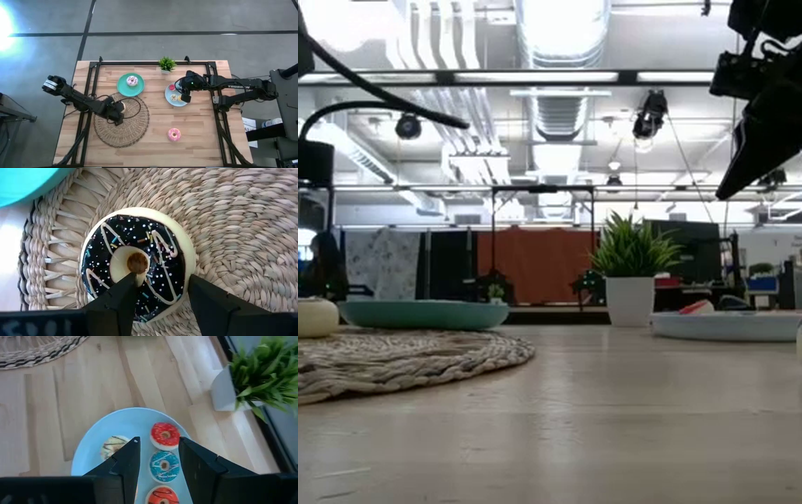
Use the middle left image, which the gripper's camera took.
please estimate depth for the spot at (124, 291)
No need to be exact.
8 cm
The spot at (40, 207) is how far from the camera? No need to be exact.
14 cm
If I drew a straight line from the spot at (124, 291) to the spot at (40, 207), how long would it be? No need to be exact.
13 cm
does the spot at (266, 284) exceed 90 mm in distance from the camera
yes
